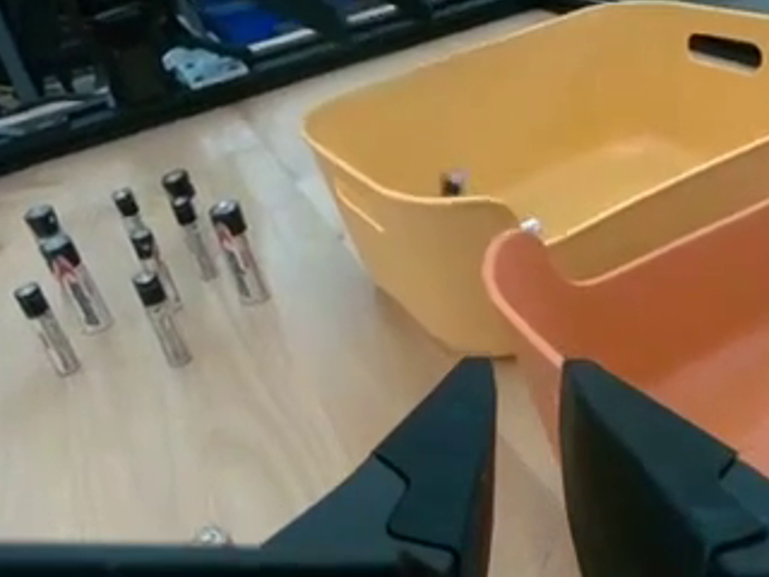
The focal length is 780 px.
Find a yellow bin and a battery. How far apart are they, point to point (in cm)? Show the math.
Yellow bin: pixel (613, 135), depth ≈ 42.5 cm
Battery: pixel (229, 224), depth ≈ 34.8 cm
Gap across the image ≈ 19.5 cm
Depth gap = 42.5 - 34.8 = 7.7 cm
Straight-line distance = sqrt(gap across the image^2 + depth gap^2) = sqrt(19.5^2 + 7.7^2) = 21.0 cm
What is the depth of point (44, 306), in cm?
32.9
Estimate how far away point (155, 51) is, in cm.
62.0
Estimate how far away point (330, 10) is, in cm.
29.5
